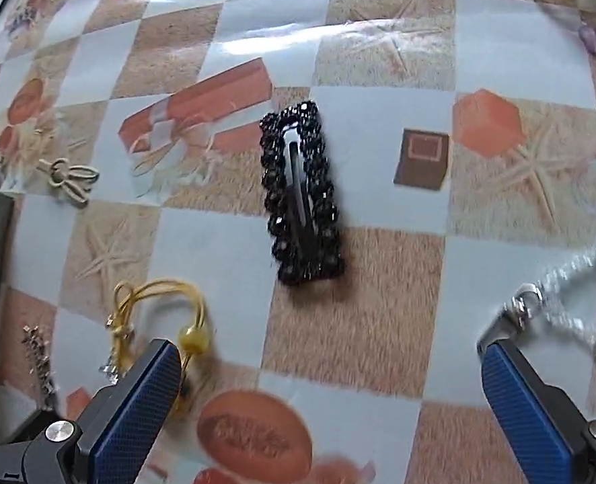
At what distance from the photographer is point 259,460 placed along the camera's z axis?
156 millimetres

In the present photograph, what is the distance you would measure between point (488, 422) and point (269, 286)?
0.103 metres

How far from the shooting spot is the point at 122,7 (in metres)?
0.248

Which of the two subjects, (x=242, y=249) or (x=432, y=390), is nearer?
(x=432, y=390)

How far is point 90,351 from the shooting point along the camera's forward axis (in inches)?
7.68

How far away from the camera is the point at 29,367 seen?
0.211 metres

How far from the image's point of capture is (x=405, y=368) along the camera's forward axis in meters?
0.147

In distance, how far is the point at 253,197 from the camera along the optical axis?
181mm

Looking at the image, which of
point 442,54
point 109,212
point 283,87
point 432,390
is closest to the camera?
point 432,390

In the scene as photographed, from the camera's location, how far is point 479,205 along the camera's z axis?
14.9 centimetres

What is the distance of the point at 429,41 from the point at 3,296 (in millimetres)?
301

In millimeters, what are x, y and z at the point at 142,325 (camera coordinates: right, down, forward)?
(-75, 40, 187)

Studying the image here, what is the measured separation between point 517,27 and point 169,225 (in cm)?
19.3

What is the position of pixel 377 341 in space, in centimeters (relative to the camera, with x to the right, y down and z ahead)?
(3.0, 3.8, 15.2)

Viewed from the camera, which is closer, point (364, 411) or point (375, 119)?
point (364, 411)

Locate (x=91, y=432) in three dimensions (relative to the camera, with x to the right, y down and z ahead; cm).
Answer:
(-4.4, 4.0, 7.3)

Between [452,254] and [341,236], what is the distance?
44 mm

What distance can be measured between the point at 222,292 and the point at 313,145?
7.4 centimetres

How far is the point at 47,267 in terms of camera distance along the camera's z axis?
21.8 centimetres

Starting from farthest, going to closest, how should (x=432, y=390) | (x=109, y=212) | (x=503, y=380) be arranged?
(x=109, y=212)
(x=432, y=390)
(x=503, y=380)

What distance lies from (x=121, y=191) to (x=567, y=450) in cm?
21.9

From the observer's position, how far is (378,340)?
15.2 cm

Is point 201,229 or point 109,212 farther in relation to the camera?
point 109,212
